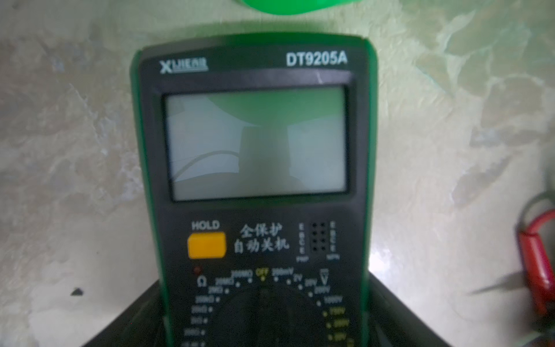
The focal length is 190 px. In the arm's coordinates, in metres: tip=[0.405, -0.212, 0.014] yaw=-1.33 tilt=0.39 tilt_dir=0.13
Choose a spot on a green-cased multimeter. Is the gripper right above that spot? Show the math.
Green-cased multimeter: at (255, 109)
Spot straight below the gripper: (270, 278)
Offset right in the picture ≈ -0.006 m
Offset up in the picture ≈ 0.071 m
Picture right, in the arm's axes = (cos(yaw), sin(yaw)) = (cos(-1.33), sin(-1.33)) = (0.238, -0.971)
Picture up, in the arm's axes = (-sin(yaw), cos(yaw)) = (0.971, 0.238)
Move = offset right × picture right + offset up × picture up = -0.006 × (0.238, -0.971) + 0.071 × (0.971, 0.238) = (0.068, 0.023) m
Target = tip + move = (0.405, -0.212) + (0.068, 0.023) = (0.473, -0.189) m
Length of the move = √(0.068² + 0.023²) = 0.072 m
Lined up (within 0.02 m)? 0.072 ≥ 0.02, so no
